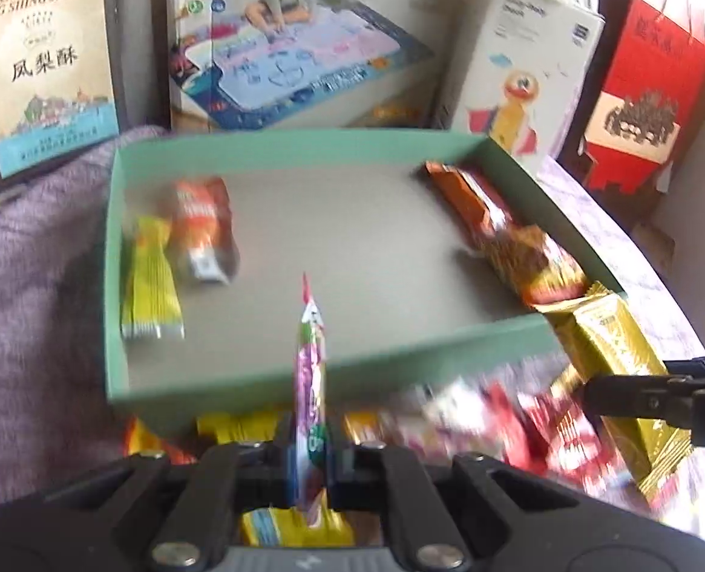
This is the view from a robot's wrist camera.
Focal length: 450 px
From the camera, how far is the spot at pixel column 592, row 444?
26.4 cm
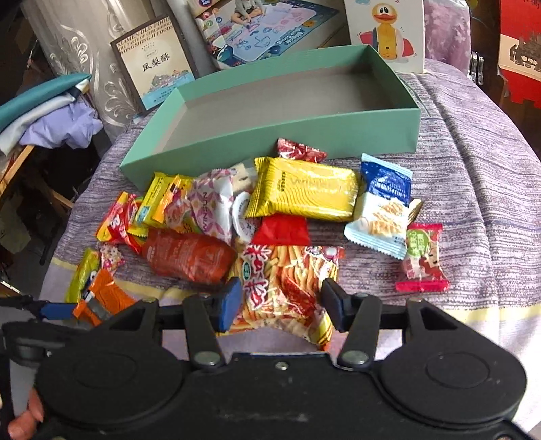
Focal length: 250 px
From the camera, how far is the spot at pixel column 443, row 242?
18.1 cm
